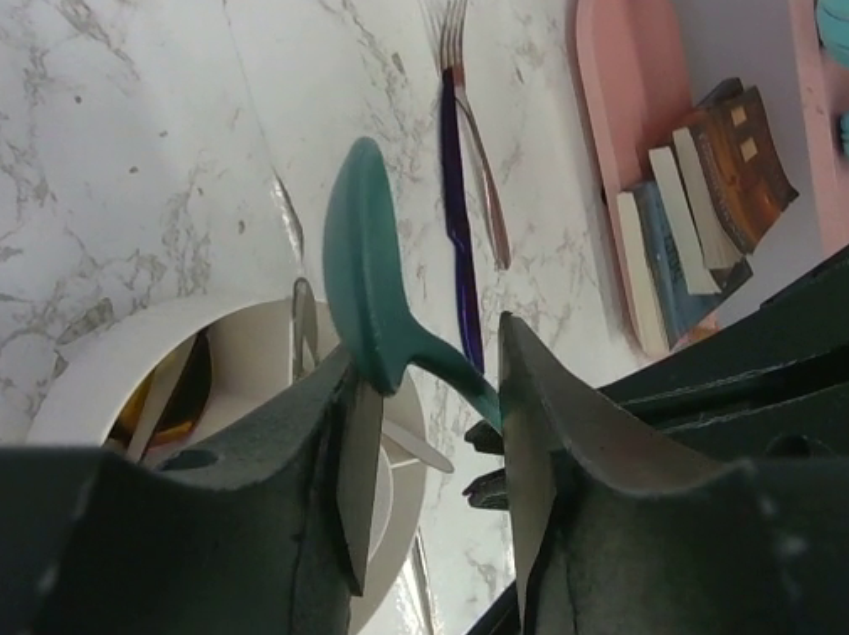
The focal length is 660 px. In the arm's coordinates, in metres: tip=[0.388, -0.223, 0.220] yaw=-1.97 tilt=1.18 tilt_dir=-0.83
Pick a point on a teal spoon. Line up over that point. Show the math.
Teal spoon: pixel (379, 330)
Where the gripper would land: (198, 328)
Gap right in the image ≈ -0.032 m, after correcting for the viewing angle (in raw pixels, the point is right of the landing spot)
Gap up in the image ≈ -0.001 m
Image right, in the arm's axes = (cos(yaw), sin(yaw)) = (cos(-1.97), sin(-1.97)) = (-0.389, -0.921)
Image up, in the arm's axes = (-sin(yaw), cos(yaw)) = (0.921, -0.389)
Move = gap right * image right + gap up * image up = -0.032 * (-0.389, -0.921) + (-0.001) * (0.921, -0.389) = (0.012, 0.030) m
New position = tip + move = (0.388, -0.223) + (0.012, 0.030) = (0.400, -0.193) m
Distance to move = sqrt(0.012^2 + 0.030^2) = 0.032 m
Lined up before moving (within 0.02 m)? 0.032 >= 0.02, so no
